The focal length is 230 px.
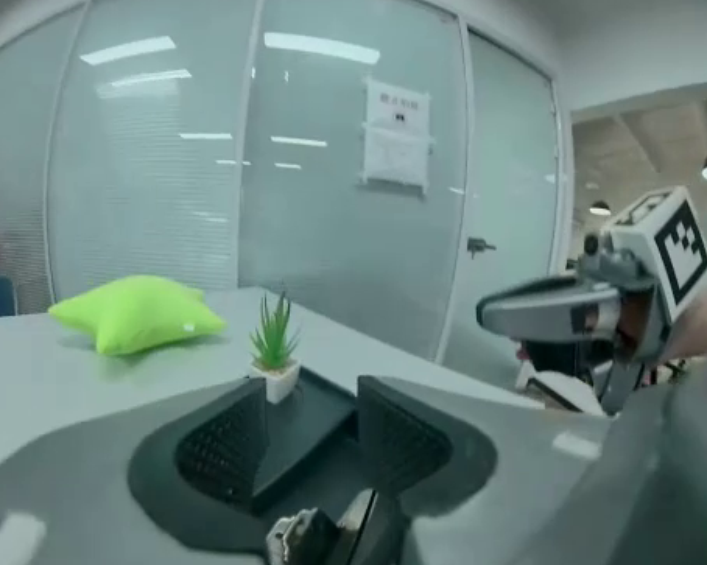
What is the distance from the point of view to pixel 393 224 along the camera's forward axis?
105.3 cm

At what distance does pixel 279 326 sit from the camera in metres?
0.255

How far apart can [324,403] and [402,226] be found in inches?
36.27

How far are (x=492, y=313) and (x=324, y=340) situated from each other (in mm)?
460

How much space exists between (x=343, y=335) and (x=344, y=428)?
1.068 feet

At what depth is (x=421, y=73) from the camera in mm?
895

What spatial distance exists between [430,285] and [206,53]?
1522 mm

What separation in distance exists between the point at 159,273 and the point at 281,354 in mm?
932

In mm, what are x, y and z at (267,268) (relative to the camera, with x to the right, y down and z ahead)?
(-364, -57, 946)

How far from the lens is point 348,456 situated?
0.278 metres

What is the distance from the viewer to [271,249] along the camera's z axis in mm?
931

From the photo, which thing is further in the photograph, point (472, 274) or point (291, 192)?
point (472, 274)

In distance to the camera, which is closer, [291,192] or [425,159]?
[291,192]

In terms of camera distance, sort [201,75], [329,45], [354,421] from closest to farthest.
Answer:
1. [354,421]
2. [201,75]
3. [329,45]

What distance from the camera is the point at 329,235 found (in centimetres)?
98.4

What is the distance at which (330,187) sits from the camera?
93.1cm

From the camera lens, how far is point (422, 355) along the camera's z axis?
4.279ft

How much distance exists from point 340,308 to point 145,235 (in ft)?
3.089

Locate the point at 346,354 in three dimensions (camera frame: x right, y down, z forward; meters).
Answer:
(-0.013, 0.166, 0.539)

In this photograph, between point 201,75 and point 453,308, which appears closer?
point 201,75

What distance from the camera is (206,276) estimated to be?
873 mm

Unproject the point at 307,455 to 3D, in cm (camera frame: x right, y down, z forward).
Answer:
(-4.0, 17.7, 21.0)

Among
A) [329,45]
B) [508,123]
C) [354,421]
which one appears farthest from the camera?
[508,123]
